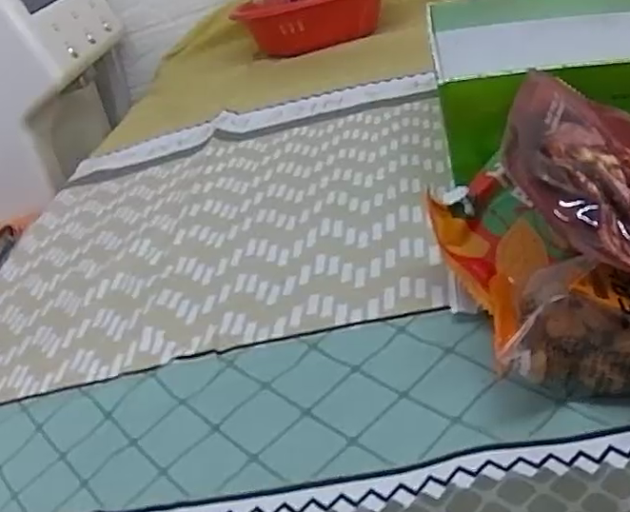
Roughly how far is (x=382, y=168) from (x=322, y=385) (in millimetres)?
191

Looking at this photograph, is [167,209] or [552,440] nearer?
[552,440]

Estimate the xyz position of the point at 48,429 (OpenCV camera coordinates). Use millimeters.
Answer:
(-122, 71, 296)

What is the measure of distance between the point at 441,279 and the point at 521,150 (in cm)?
10.2

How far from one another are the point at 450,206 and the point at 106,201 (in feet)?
1.036

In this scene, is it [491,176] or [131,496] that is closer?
[131,496]

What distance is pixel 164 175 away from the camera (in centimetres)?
52.5

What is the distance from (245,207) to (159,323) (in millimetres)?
114

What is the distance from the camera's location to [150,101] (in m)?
0.759

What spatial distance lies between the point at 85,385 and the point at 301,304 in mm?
109

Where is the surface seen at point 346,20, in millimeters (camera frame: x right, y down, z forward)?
(26, -253, 733)

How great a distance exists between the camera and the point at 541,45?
498 mm

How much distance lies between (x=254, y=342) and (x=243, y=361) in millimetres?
13

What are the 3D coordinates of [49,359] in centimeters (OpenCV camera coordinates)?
(-13.8, 4.7, 34.7)

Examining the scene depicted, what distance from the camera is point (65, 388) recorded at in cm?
32.0

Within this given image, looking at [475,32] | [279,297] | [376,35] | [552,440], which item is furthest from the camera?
[376,35]

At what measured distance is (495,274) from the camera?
256mm

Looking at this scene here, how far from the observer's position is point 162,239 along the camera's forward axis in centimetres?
42.3

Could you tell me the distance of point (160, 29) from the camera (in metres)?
0.912

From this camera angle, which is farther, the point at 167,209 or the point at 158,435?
the point at 167,209

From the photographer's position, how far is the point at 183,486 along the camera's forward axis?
0.795 feet

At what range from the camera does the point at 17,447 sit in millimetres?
290

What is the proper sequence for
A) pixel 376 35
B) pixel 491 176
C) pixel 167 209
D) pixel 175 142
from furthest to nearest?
pixel 376 35, pixel 175 142, pixel 167 209, pixel 491 176
